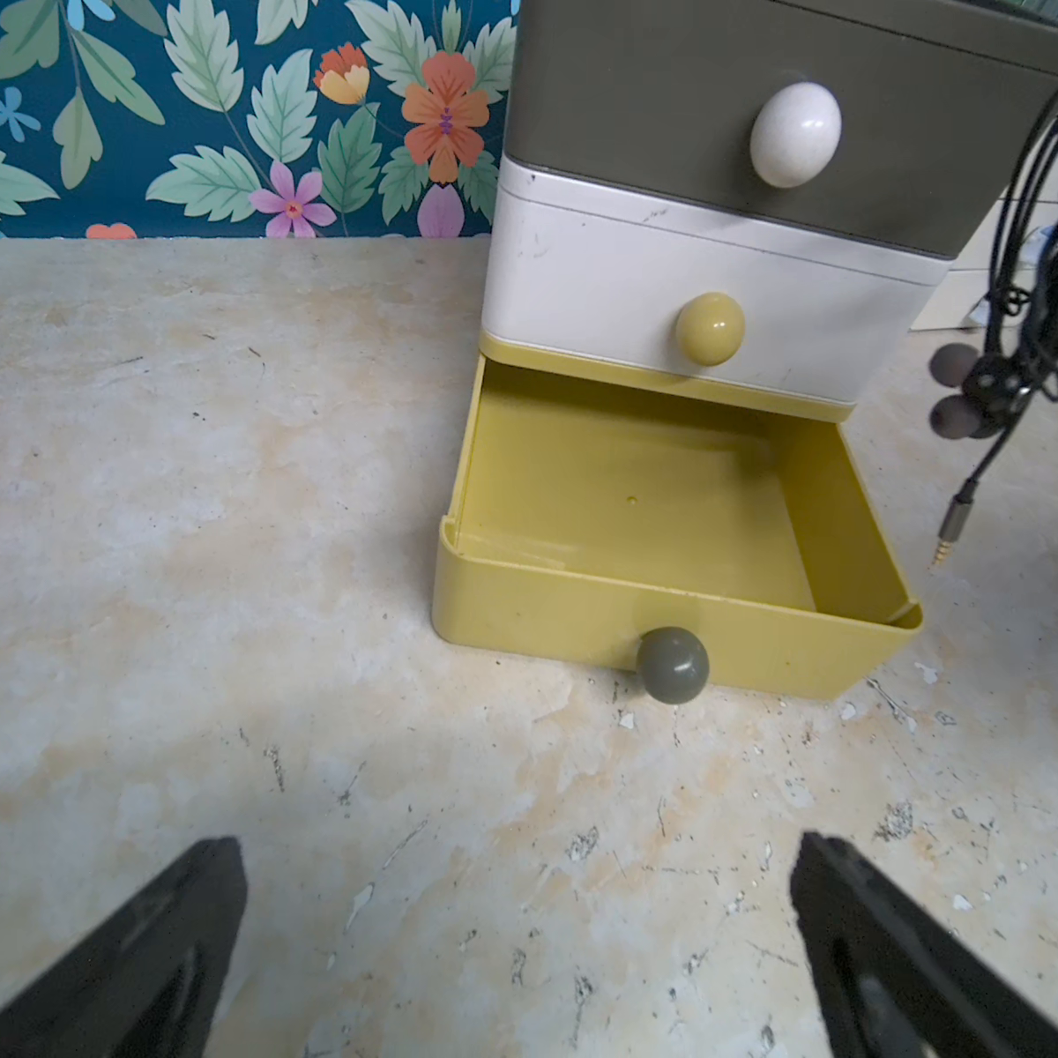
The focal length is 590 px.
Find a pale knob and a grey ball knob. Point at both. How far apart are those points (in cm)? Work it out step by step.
Pale knob: pixel (796, 130), depth ≈ 19.8 cm
Grey ball knob: pixel (673, 663), depth ≈ 22.9 cm
Difference in the image plane ≈ 17.7 cm
Depth difference = 22.9 − 19.8 = 3.1 cm
Straight-line distance = √(difference in the image plane² + depth difference²) = √(17.7² + 3.1²) = 18.0 cm
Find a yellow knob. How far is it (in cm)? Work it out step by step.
Pixel: (713, 321)
Edges: (676, 329), (744, 329)
Size in pixels = 744 − 676 = 68 px
Physical size ≈ 2.8 cm
Depth = focal length × physical size / size in pixels = 590 × 2.8 / 68 = 24.3 cm
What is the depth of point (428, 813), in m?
0.218
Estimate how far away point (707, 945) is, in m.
0.208
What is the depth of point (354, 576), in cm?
27.7
